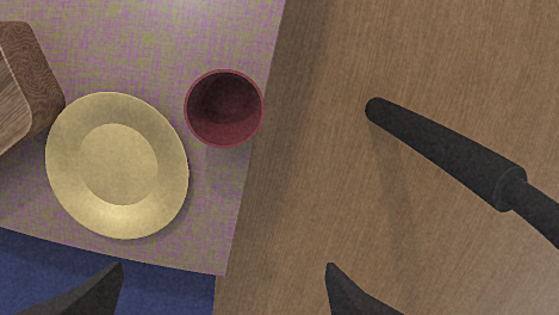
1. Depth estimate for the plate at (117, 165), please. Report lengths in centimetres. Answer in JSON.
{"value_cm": 41.1}
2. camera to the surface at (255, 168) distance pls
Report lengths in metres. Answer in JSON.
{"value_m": 1.129}
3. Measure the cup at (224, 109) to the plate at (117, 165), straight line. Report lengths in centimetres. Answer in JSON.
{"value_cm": 16.6}
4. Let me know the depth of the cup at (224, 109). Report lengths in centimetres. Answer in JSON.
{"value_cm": 40.5}
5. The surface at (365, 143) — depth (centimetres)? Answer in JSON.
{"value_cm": 114.4}
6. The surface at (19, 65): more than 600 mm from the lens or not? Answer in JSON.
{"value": false}
